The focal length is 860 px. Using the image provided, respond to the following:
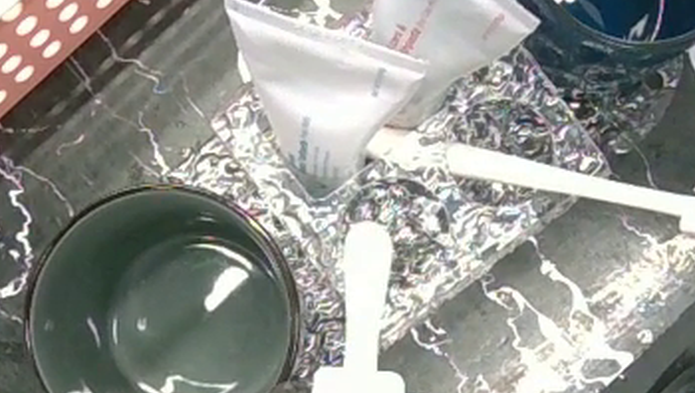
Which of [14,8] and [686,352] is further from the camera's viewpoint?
[686,352]

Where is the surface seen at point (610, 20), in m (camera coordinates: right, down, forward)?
(0.114, -0.075, 0.379)

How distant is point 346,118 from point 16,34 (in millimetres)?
156

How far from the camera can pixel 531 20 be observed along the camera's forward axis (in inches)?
8.54

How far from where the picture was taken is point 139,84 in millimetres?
381

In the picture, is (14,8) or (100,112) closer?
(14,8)

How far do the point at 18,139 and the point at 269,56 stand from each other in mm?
200

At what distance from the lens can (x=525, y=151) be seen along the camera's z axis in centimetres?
29.7

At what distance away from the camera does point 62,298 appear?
29.7 cm

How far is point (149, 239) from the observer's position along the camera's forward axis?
0.333 metres

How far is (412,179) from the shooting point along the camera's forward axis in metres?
0.292

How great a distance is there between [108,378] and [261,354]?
63 mm

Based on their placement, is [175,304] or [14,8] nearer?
[14,8]

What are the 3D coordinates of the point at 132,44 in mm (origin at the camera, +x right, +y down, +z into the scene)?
(-93, -64, 383)

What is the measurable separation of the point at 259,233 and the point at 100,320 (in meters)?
0.103

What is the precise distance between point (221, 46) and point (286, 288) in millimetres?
146

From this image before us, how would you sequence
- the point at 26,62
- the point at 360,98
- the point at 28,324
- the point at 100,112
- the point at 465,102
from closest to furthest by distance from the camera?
the point at 360,98, the point at 28,324, the point at 465,102, the point at 26,62, the point at 100,112

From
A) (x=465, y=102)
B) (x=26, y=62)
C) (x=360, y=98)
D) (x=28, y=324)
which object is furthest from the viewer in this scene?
(x=26, y=62)

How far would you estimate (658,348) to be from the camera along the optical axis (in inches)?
14.55

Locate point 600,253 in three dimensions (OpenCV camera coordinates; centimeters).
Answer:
(11.1, 2.5, 37.3)

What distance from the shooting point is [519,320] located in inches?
14.51

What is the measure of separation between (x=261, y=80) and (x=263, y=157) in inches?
2.18

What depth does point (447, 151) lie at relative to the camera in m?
0.292
